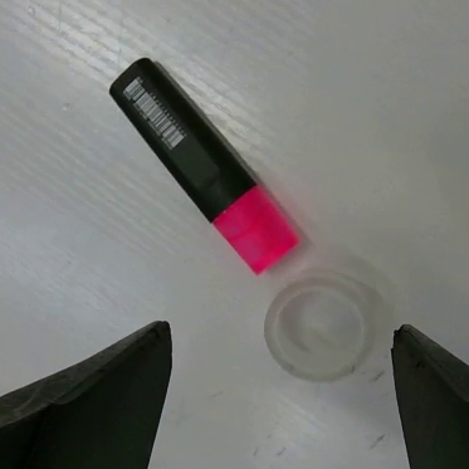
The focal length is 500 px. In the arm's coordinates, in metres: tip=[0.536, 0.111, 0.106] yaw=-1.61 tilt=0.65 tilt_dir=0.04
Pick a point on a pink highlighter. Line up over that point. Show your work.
Pink highlighter: pixel (200, 161)
Spot straight below the gripper: (299, 269)
Gap right in the image ~ -0.042 m
Gap up in the image ~ 0.050 m
Image right, in the arm's axes = (cos(yaw), sin(yaw)) = (cos(-1.61), sin(-1.61)) = (-0.039, -0.999)
Image up, in the arm's axes = (-sin(yaw), cos(yaw)) = (0.999, -0.039)
Move = gap right * image right + gap up * image up = -0.042 * (-0.039, -0.999) + 0.050 * (0.999, -0.039) = (0.052, 0.040) m
New position = tip + move = (0.536, 0.111) + (0.052, 0.040) = (0.588, 0.151) m
Distance to move = sqrt(0.052**2 + 0.040**2) = 0.066 m
Lined up before the move (within 0.02 m)? 0.066 >= 0.02, so no
